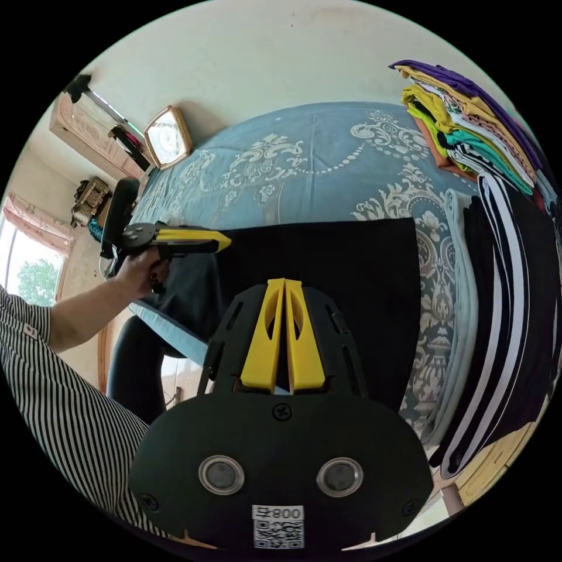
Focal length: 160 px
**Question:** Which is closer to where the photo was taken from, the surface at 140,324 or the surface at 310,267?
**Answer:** surface at 310,267

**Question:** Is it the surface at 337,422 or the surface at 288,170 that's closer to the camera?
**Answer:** surface at 337,422

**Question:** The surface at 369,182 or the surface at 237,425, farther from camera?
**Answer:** surface at 369,182

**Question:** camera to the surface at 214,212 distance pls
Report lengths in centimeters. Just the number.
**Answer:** 48.4

